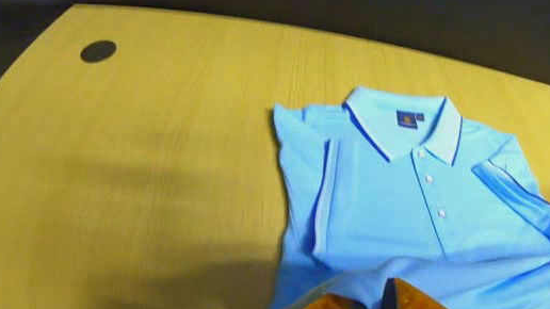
Q: Find the depth of the light blue short-sleeved polo shirt located at [420, 199]. Answer in cm. Digits only.
A: 33.8
Q: Is it the spot at [209, 208] or the tabletop located at [96, 50] that's farther from the camera?
A: tabletop located at [96, 50]
Q: i need the depth for the spot at [388, 82]
Answer in cm. Digits only.
A: 48.4
Q: Estimate how far from the lens the spot at [316, 276] is. Answer in cm. Digits only.
A: 26.4
Q: Which is nearer to us in this shot, the spot at [160, 82] or the spot at [511, 59]?
A: spot at [160, 82]
Q: How far is the spot at [282, 204] from me, looking through this camera? Answer in cm. Digits only.
A: 32.2
